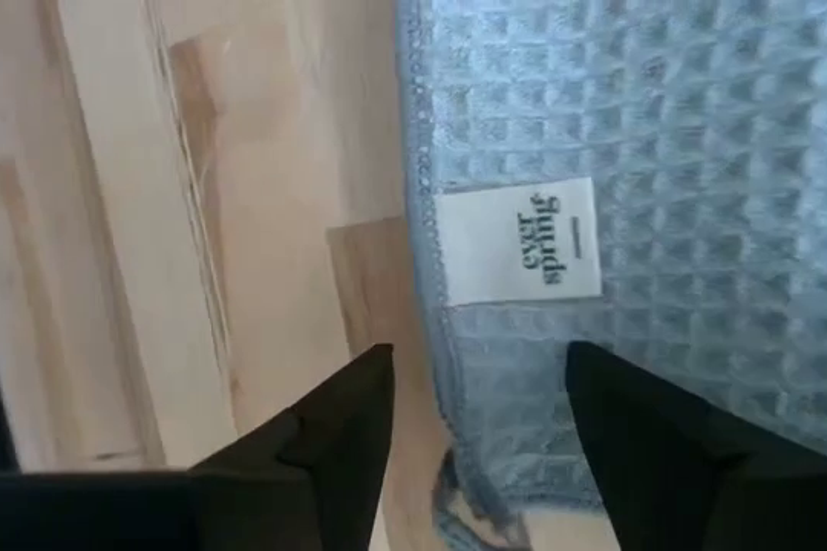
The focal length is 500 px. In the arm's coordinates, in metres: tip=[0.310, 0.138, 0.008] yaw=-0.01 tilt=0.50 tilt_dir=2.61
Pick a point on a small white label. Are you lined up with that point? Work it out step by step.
Small white label: pixel (518, 239)
Going straight down, the gripper lands at: (491, 356)
Error right in the picture ≈ 0.005 m
Error up in the picture ≈ 0.027 m
Picture right, in the arm's axes = (cos(yaw), sin(yaw)) = (cos(-0.01), sin(-0.01)) = (1.000, -0.010)
Picture up, in the arm's axes = (-sin(yaw), cos(yaw)) = (0.010, 1.000)
Move = error right × picture right + error up × picture up = 0.005 × (1.000, -0.010) + 0.027 × (0.010, 1.000) = (0.005, 0.027) m
Goal = tip + move = (0.310, 0.138) + (0.005, 0.027) = (0.315, 0.165) m
Length of the move = √(0.005² + 0.027²) = 0.027 m
Lined up (within 0.02 m)? 0.027 ≥ 0.02, so no
